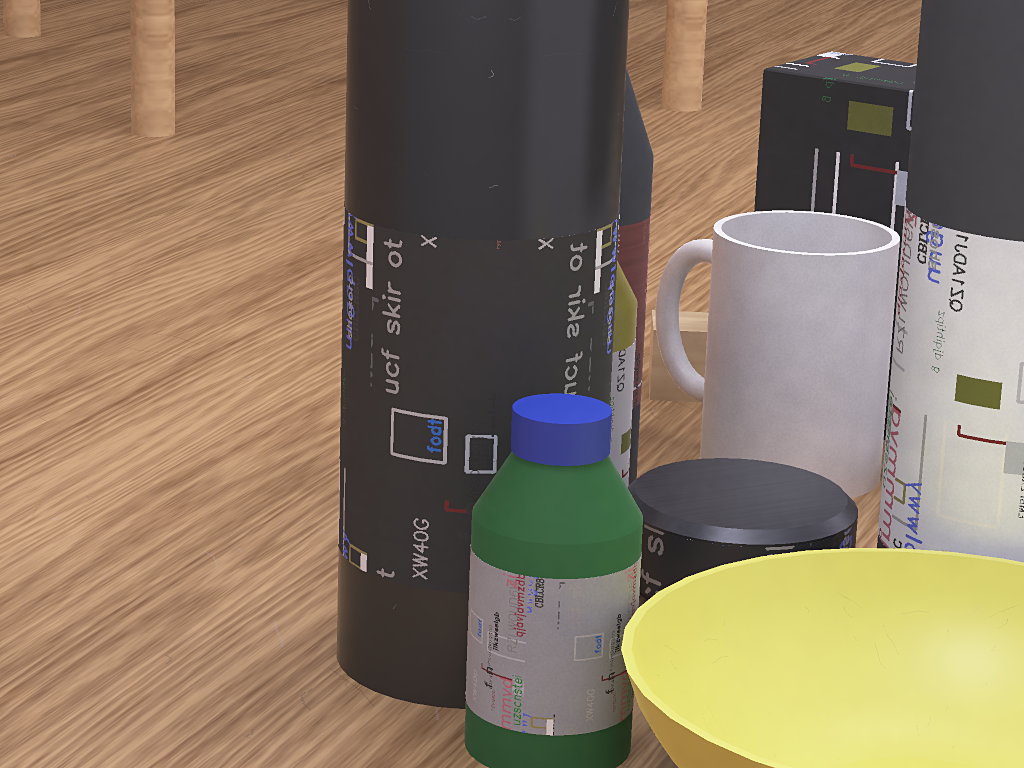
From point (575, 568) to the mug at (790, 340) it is 275 millimetres.
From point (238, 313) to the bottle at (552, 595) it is 531 millimetres.
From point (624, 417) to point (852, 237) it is 172 millimetres.
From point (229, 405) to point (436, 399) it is 339 millimetres.
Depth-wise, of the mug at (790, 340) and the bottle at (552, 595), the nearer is the bottle.
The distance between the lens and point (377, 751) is 800 millimetres.
